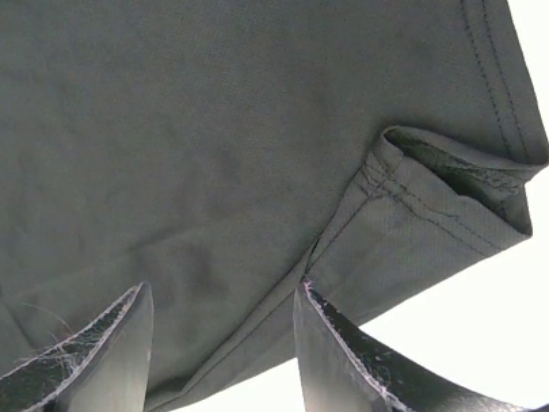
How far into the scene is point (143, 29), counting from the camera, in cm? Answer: 22.0
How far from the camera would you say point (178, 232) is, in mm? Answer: 247
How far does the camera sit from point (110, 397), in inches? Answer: 3.7
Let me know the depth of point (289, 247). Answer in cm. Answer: 24.3
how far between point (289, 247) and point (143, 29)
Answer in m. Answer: 0.114
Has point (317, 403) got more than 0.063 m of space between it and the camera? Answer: Yes.
